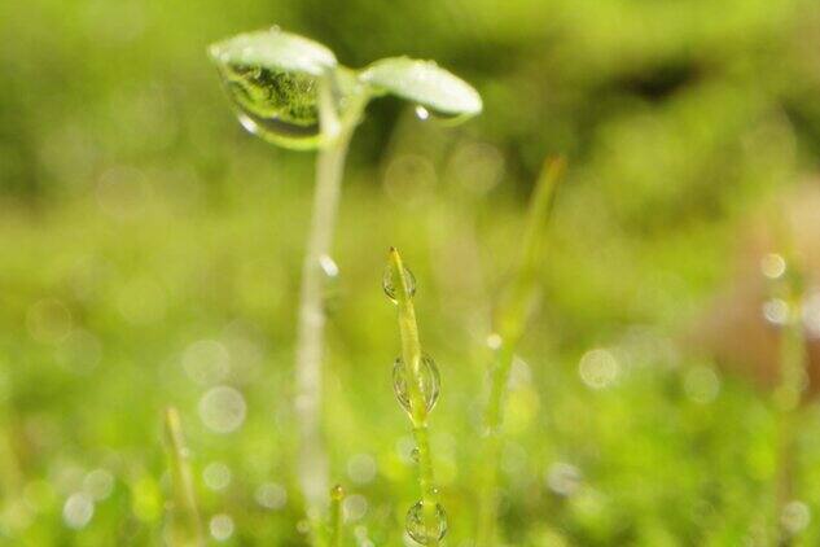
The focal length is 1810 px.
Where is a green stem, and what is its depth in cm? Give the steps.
Location: (314, 305)
Opposite edges: (314, 542), (329, 79)
Size in the image = sqrt((329 - 314)**2 + (542 - 79)**2) = 463 px
Real size ~ 1.9 cm
Distance from the camera = focal length * real size / size in the image = 1810 * 1.9 / 463 = 7.4 cm
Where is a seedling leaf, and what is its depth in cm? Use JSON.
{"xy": [276, 84], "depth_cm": 6.9}
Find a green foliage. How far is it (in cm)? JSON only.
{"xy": [424, 86], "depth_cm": 6.7}
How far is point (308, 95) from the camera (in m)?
0.071
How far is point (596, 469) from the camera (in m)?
0.096
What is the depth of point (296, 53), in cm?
6.8
